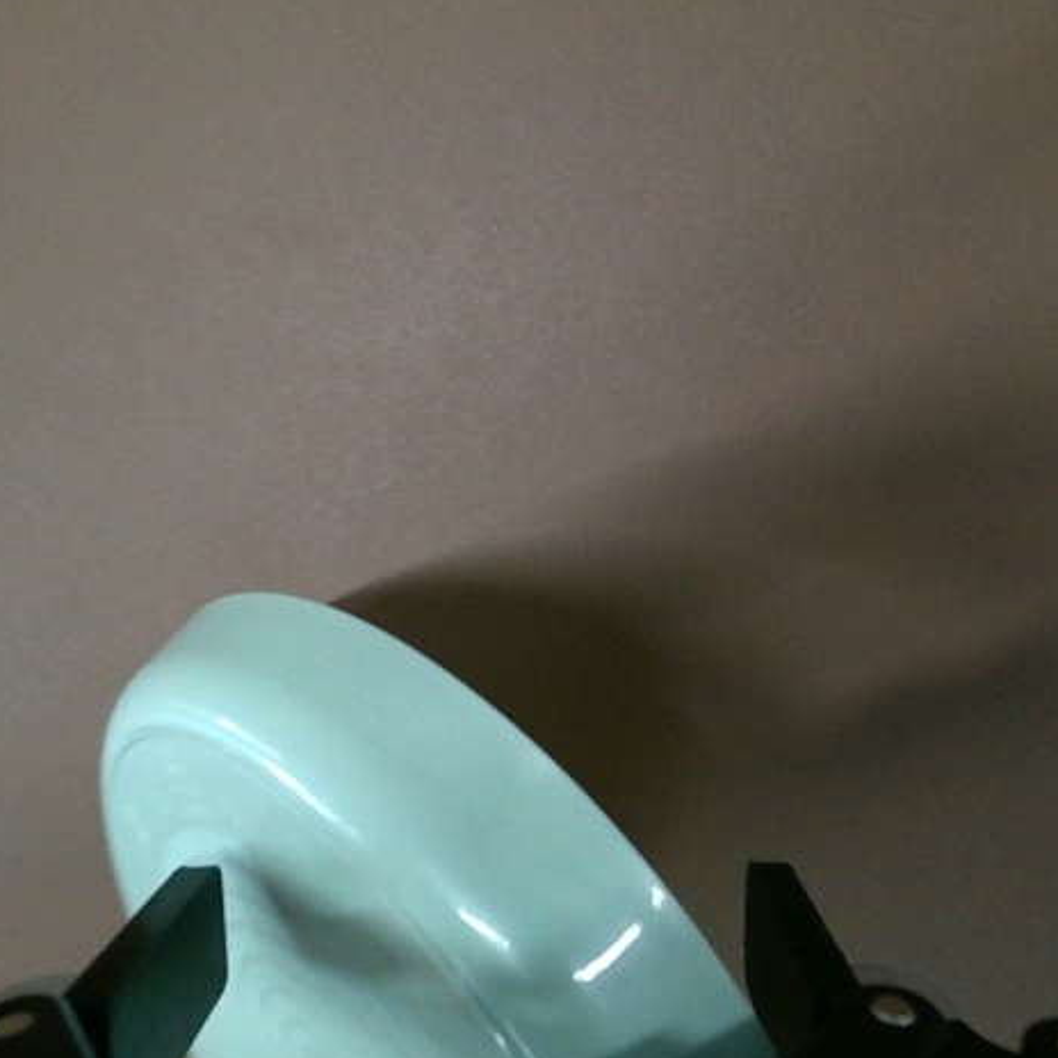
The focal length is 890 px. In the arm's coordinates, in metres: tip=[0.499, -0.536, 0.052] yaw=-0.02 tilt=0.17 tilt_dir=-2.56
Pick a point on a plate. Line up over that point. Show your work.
Plate: pixel (445, 922)
Where the gripper would land: (485, 884)
Gap right in the image ≈ 0.004 m
Gap up in the image ≈ 0.019 m, after correcting for the viewing angle (in raw pixels, the point is below the landing spot)
Image right, in the arm's axes = (cos(yaw), sin(yaw)) = (cos(-0.02), sin(-0.02)) = (1.000, -0.020)
Image up, in the arm's axes = (-sin(yaw), cos(yaw)) = (0.020, 1.000)
Move = gap right * image right + gap up * image up = 0.004 * (1.000, -0.020) + 0.019 * (0.020, 1.000) = (0.004, 0.019) m
New position = tip + move = (0.499, -0.536) + (0.004, 0.019) = (0.503, -0.517) m
Length of the move = sqrt(0.004^2 + 0.019^2) = 0.019 m
Lined up before moving (within 0.02 m)? 0.019 < 0.02, so yes
